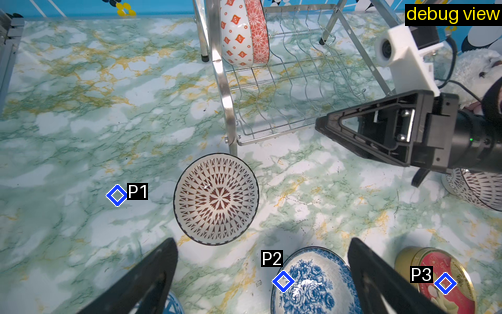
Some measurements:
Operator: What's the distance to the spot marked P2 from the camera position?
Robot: approx. 25.4 cm
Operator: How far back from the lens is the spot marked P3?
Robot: approx. 26.5 cm
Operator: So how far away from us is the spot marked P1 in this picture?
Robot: approx. 27.7 cm
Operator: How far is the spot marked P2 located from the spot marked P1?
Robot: approx. 28.2 cm
